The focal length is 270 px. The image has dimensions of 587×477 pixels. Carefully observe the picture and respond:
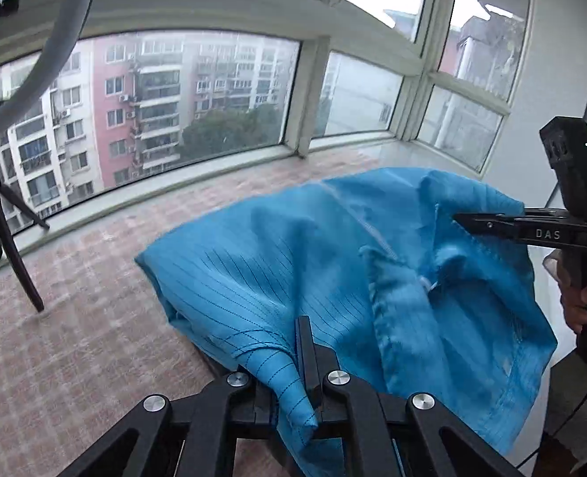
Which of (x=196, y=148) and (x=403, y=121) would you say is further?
(x=403, y=121)

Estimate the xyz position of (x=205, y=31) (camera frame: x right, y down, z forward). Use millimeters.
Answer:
(-169, -408, 401)

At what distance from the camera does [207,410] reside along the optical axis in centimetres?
5.9

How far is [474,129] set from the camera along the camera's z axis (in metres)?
1.052

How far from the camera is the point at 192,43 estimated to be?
0.403 m

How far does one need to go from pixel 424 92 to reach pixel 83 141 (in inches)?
52.86

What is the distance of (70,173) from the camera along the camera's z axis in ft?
1.199

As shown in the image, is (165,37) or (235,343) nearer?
(235,343)

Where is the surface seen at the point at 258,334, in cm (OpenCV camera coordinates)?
(-1.2, 3.3, 8.8)

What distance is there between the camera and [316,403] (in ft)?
0.225

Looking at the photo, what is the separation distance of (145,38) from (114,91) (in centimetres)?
11.1

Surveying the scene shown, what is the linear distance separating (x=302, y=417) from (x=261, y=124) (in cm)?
69.4

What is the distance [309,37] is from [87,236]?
25.57 inches

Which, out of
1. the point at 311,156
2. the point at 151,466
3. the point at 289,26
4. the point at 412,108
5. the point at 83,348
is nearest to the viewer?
the point at 151,466

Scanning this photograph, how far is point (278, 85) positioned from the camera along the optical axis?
62.1cm

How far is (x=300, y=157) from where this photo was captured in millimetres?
738

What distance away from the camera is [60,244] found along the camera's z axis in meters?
0.324

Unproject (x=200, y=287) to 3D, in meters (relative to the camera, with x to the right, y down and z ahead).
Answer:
(-0.037, 0.019, 0.102)

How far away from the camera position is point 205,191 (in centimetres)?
51.2

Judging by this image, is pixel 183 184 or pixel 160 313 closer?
pixel 160 313

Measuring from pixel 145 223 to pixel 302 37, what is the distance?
1.824 ft

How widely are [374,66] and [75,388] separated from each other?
115.1 centimetres

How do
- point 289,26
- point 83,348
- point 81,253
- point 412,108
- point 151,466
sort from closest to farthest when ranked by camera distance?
point 151,466
point 83,348
point 81,253
point 289,26
point 412,108
